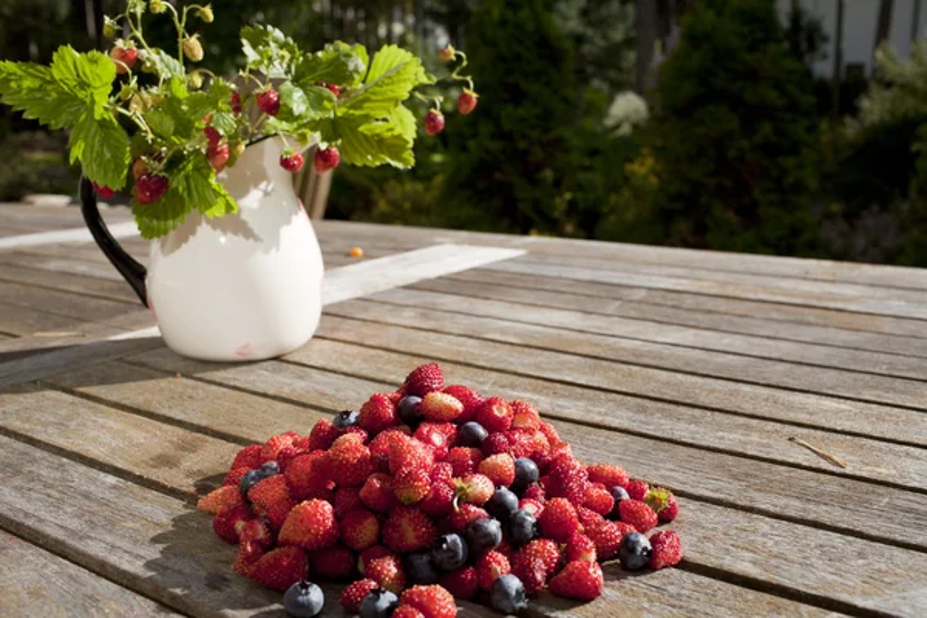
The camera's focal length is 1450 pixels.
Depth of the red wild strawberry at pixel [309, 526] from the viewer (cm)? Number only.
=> 51.5
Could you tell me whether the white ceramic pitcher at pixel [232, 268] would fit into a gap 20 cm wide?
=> Yes
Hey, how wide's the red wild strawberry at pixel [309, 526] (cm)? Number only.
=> 1.7
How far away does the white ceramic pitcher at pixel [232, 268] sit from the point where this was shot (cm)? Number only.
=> 70.1
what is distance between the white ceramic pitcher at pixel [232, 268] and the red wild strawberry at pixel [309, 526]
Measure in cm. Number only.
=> 21.7
